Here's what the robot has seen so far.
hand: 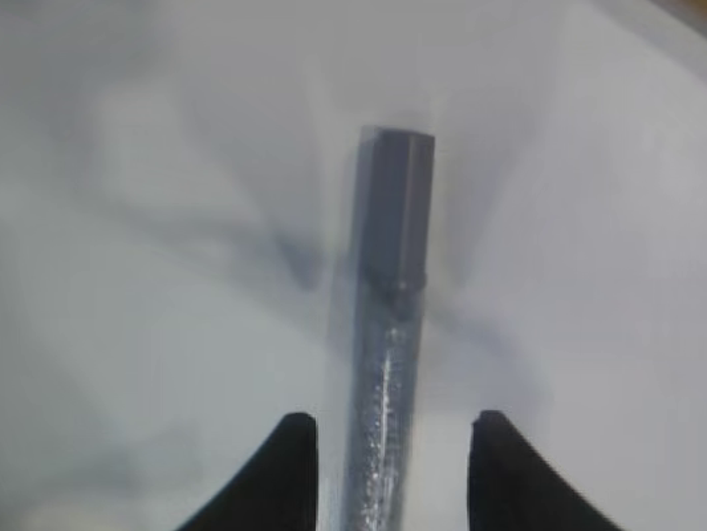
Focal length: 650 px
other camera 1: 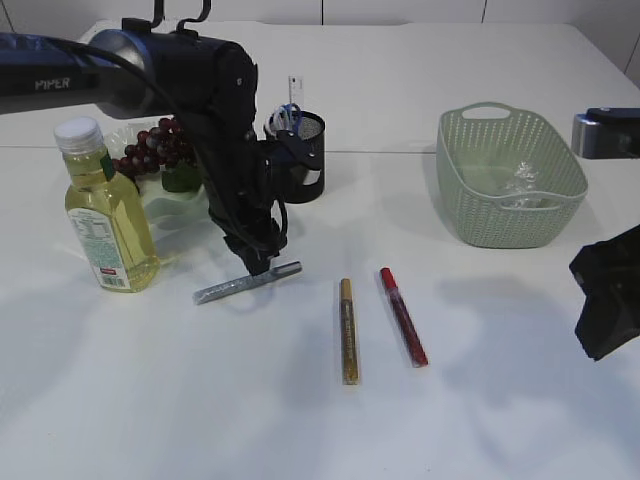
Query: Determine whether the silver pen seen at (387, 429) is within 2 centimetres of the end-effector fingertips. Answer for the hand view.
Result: No
